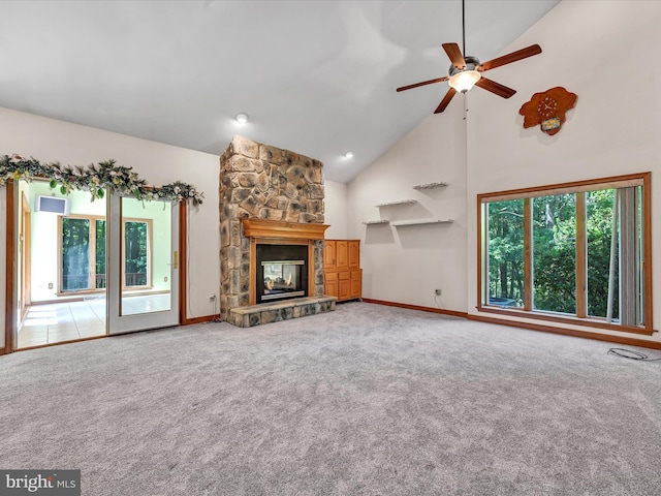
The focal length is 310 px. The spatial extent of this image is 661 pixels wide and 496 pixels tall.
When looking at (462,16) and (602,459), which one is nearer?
(602,459)

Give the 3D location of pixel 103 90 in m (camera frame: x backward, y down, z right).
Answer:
(-3.62, -1.82, -2.61)

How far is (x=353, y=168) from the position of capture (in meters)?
7.05

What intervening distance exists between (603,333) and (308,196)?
16.2 ft

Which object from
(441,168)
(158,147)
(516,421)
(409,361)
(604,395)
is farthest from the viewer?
(441,168)

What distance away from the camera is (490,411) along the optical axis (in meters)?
2.23

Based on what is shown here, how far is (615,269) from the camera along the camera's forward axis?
404 centimetres

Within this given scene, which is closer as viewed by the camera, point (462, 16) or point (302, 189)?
point (462, 16)

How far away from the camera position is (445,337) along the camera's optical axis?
4152mm

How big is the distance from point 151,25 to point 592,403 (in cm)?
505

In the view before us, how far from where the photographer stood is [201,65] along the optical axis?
144 inches

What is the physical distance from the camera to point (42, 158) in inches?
148

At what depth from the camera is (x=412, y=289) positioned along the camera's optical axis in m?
6.23

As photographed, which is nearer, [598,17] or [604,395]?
[604,395]

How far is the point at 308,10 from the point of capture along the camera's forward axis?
3412mm

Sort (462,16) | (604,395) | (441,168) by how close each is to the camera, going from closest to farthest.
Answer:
(604,395), (462,16), (441,168)

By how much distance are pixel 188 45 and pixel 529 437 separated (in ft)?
15.0

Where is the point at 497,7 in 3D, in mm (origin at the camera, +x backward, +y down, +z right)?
(-4098, -3135, 2178)

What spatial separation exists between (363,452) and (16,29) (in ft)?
14.6

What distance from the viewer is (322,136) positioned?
18.5ft

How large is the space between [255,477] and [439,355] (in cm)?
240

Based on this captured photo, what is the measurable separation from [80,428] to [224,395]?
35.8 inches

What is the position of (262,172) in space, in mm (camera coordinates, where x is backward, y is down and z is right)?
(-5414, -1309, -1167)
